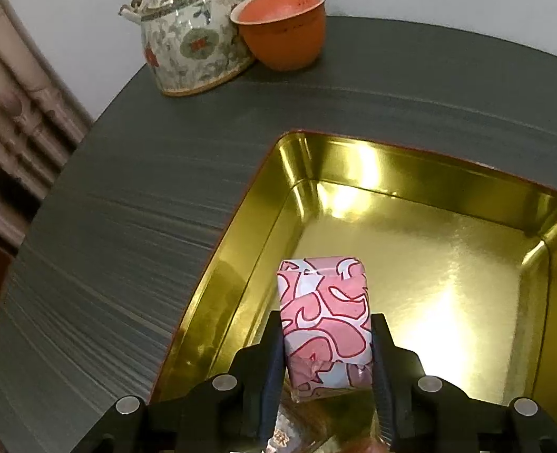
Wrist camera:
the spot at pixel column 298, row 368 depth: 11 centimetres
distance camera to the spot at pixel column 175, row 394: 14 centimetres
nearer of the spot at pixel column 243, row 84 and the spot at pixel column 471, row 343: the spot at pixel column 471, row 343
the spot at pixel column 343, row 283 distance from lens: 11 centimetres
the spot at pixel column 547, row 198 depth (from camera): 12 centimetres
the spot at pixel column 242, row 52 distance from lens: 29 centimetres
